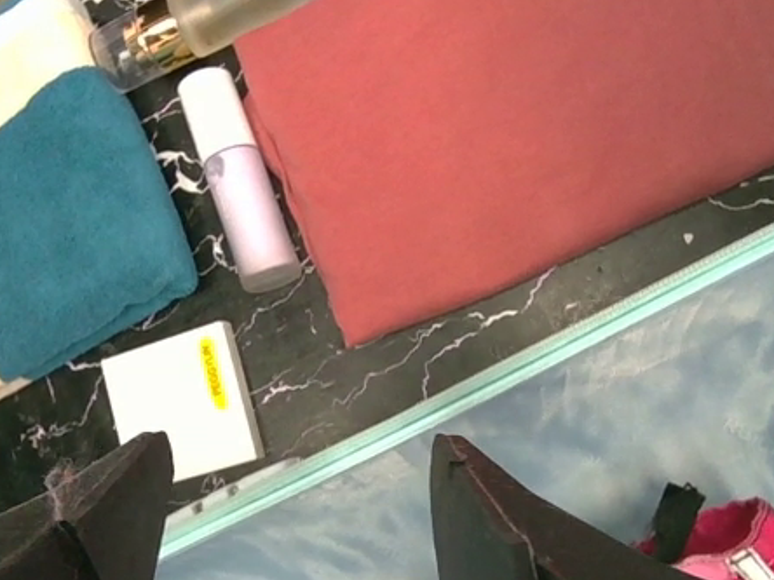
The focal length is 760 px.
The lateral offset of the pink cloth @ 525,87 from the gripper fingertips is 100 millimetres to the right.
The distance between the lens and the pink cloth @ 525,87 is 352 millimetres.
